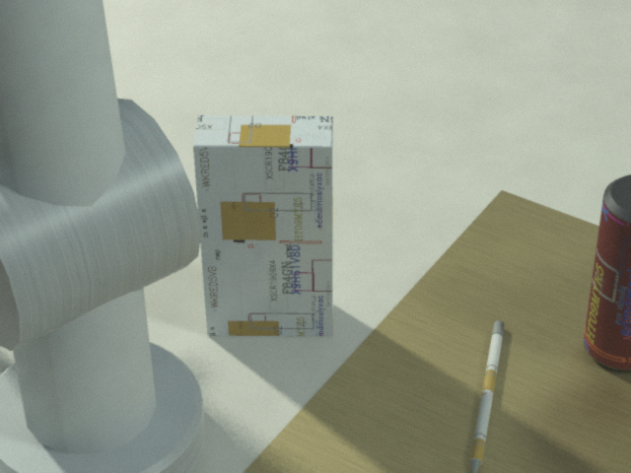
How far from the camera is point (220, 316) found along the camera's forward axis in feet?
3.47

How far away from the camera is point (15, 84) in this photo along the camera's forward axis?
2.539 feet

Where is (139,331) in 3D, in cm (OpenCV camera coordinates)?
(-10.5, 5.7, 91.0)

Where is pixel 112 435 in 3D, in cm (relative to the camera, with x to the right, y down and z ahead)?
(-12.4, 12.2, 93.4)

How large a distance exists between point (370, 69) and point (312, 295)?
0.35 m

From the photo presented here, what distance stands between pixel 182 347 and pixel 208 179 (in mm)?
140

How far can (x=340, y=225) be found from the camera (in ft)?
3.82

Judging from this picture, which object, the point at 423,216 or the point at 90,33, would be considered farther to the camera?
the point at 423,216

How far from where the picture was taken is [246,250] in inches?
40.15

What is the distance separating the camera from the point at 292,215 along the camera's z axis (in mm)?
1000

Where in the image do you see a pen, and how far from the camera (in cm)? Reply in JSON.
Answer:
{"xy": [487, 396], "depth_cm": 101.0}

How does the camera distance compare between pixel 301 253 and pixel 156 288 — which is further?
pixel 156 288

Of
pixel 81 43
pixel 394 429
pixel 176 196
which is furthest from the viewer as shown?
pixel 394 429

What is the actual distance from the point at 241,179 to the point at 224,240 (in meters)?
0.05

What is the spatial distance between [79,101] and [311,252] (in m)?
0.27

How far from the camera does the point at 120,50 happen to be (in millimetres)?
1360

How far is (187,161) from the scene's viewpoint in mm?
1231

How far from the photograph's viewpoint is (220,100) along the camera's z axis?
4.258ft
